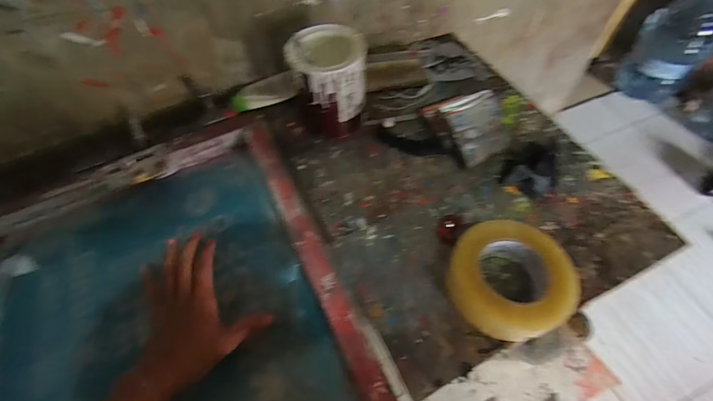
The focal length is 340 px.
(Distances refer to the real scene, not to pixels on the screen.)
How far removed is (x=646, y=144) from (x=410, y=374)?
5.296ft

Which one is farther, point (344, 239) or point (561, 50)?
point (561, 50)

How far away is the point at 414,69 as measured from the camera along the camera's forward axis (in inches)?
25.47

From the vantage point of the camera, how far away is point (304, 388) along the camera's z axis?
1.260 feet

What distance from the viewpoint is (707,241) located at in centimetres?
110.2

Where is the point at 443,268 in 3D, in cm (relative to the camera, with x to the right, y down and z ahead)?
(11.4, 8.9, 44.9)

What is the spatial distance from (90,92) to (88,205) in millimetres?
177

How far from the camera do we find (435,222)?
487 millimetres

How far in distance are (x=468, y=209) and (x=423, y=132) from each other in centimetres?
15.5

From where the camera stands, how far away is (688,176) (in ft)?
4.248

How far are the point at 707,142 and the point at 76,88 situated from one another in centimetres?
189.9

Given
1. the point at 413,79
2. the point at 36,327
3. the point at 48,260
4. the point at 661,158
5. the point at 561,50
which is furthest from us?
the point at 661,158

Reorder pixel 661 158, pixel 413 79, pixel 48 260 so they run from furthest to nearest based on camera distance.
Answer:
1. pixel 661 158
2. pixel 413 79
3. pixel 48 260

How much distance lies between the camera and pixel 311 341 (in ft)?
1.319

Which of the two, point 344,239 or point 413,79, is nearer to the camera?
point 344,239

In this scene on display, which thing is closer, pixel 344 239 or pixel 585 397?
pixel 585 397

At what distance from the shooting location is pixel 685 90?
1336 millimetres

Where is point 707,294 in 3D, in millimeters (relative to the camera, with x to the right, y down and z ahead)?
(1026, 276, 1002)

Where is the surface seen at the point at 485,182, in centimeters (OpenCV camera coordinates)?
(19.5, -2.7, 51.7)

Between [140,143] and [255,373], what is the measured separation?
38.7 cm

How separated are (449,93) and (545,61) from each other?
48.0cm

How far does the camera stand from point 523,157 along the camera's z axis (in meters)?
0.519

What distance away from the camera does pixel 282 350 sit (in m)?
0.397
